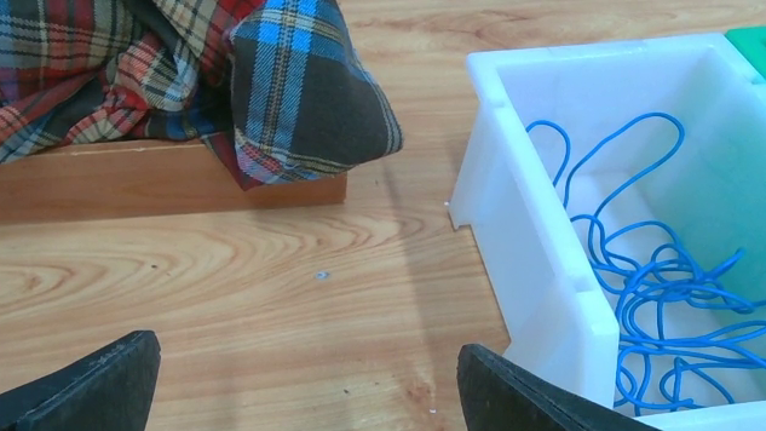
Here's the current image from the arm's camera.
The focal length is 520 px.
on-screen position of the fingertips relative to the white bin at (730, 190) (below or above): below
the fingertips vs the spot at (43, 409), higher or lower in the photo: higher
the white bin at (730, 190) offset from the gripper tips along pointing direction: 9.9 centimetres
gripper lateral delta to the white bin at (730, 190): 18.3 centimetres to the right
